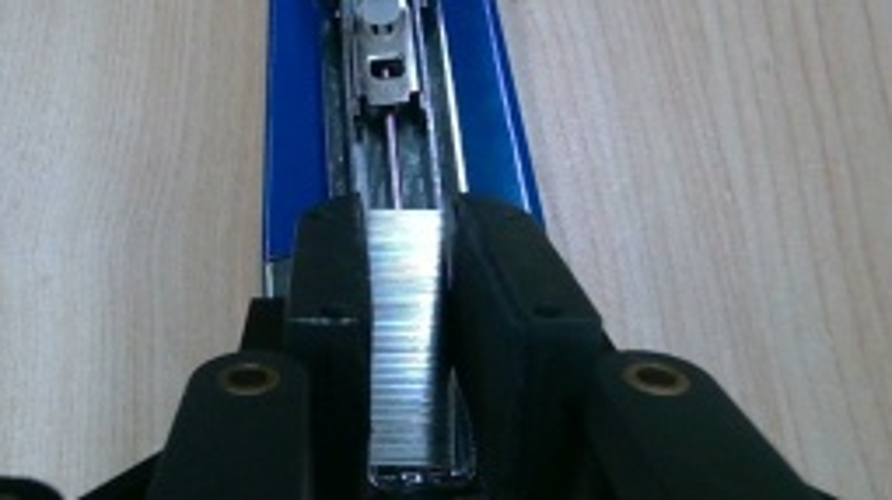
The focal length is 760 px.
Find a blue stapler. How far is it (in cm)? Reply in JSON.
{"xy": [393, 117], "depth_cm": 13.9}
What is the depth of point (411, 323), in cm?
9.6
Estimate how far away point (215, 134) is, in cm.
17.3
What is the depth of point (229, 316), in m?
0.160
